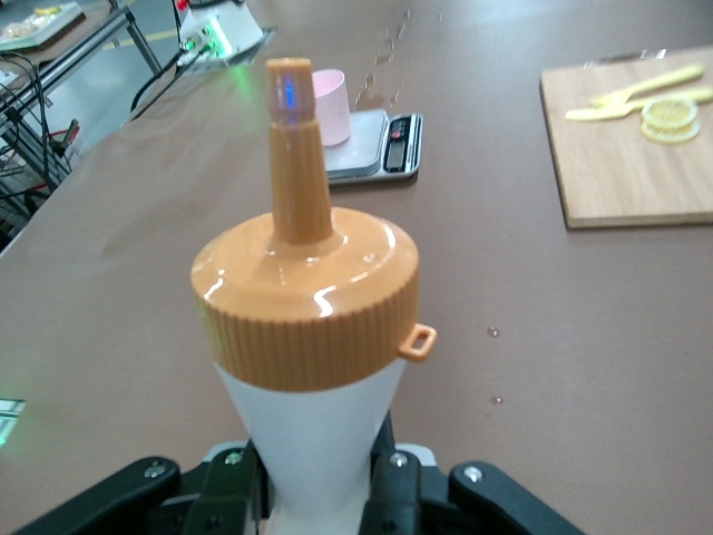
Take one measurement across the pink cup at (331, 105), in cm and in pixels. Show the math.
Actual size ≈ 10.2 cm
Opposite edges: (328, 69), (335, 144)
Size in the image = √((335 - 328)² + (144 - 69)²) = 75 px
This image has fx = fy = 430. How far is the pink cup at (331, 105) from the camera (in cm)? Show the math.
Depth = focal length · actual size / size in the image = 430 · 10.2 / 75 = 58.5 cm
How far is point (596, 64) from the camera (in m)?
0.68
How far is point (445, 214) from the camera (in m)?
0.54
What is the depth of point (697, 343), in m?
0.37
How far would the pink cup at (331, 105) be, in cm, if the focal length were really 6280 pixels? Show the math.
Depth = focal length · actual size / size in the image = 6280 · 10.2 / 75 = 854.1 cm
